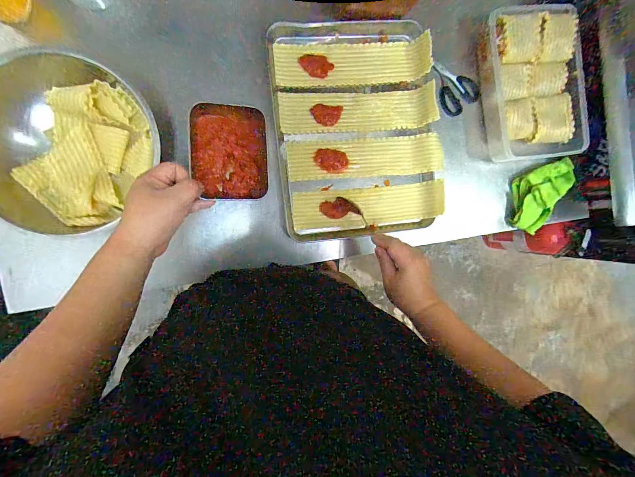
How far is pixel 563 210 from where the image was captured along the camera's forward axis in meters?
0.679

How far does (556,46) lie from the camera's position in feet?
1.878

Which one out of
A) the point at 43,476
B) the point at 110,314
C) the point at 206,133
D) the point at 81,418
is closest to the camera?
the point at 43,476

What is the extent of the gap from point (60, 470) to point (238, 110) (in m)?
0.414

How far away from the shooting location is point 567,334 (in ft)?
4.505

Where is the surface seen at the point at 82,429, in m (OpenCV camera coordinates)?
(-0.203, 0.165, 0.271)

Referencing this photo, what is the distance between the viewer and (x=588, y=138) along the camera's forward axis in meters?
0.583

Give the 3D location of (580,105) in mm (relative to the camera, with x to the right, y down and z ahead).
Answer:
(488, -246, 580)

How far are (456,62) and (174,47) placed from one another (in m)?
0.517

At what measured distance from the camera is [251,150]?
44.5 centimetres

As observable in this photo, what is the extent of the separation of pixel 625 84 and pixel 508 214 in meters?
0.277

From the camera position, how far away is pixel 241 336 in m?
0.402

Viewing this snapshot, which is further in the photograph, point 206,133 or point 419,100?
point 419,100

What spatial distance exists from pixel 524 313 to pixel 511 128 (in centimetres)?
95.7

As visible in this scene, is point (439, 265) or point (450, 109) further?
point (439, 265)

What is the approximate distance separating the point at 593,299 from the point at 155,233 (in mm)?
1601

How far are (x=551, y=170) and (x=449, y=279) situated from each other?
0.832 metres

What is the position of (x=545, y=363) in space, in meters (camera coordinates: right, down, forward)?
(0.957, 0.525, 1.315)

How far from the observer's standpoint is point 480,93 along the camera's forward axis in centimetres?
60.8

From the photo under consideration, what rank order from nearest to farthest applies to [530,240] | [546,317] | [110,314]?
[110,314]
[530,240]
[546,317]

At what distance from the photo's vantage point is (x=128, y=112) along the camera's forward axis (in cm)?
50.4

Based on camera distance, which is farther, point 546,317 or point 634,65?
point 546,317

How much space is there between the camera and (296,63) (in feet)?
1.862
